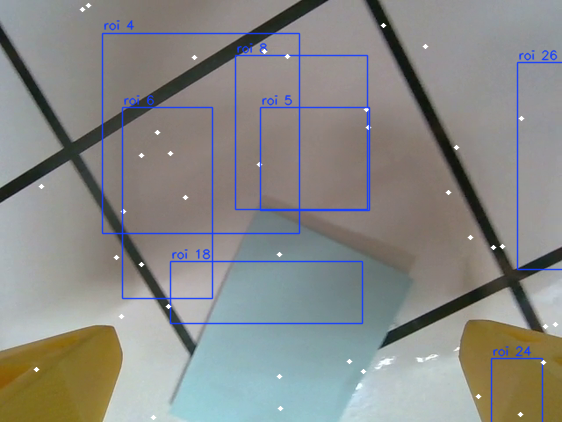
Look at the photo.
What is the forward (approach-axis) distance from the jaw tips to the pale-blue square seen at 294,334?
0.6 inches
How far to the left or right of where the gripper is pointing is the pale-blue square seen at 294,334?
0.1 inches to the right
